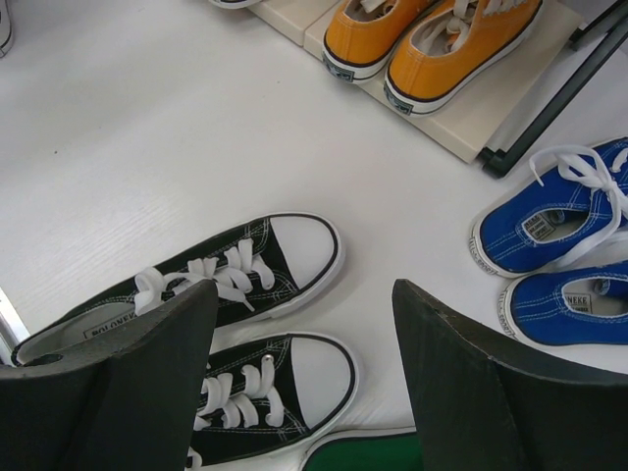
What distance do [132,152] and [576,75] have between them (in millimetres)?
426

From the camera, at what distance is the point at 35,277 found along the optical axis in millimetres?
346

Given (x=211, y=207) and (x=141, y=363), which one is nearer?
(x=141, y=363)

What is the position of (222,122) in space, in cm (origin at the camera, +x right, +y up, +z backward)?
(-9.7, 12.4, -40.6)

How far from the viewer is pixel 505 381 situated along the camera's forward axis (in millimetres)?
66

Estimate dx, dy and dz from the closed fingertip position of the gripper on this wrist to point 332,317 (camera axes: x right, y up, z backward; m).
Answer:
(0.020, -0.051, -0.200)

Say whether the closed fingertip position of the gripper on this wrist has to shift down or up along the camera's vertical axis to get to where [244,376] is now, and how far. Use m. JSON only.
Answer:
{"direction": "down", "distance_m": 0.080}

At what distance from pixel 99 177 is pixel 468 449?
401mm

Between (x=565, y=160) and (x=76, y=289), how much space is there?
46.1 cm

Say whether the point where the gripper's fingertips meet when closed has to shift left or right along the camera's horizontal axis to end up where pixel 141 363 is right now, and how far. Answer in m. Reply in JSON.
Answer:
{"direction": "left", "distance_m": 0.033}

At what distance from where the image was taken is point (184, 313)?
0.111 meters

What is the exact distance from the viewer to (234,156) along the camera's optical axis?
394 mm

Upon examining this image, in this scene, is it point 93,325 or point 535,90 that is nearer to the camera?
point 93,325

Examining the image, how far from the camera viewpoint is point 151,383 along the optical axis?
0.087 meters

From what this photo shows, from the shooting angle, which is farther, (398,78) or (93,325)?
(398,78)

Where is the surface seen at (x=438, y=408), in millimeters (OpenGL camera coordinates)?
(32, -44, -99)

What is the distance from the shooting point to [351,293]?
35.7cm

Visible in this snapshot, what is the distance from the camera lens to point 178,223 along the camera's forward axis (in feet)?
1.211

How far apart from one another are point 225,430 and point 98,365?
226mm

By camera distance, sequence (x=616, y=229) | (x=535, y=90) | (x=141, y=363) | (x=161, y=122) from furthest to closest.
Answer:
(x=535, y=90)
(x=161, y=122)
(x=616, y=229)
(x=141, y=363)

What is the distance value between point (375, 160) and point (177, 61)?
248 mm

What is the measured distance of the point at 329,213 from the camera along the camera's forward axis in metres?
0.380

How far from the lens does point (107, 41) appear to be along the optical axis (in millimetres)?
431

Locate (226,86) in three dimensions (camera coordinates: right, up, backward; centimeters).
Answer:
(-9.6, 16.7, -42.0)

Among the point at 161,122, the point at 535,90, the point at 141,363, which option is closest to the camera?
the point at 141,363

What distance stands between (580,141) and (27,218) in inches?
22.79

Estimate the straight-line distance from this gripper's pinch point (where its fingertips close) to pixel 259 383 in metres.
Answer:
0.158
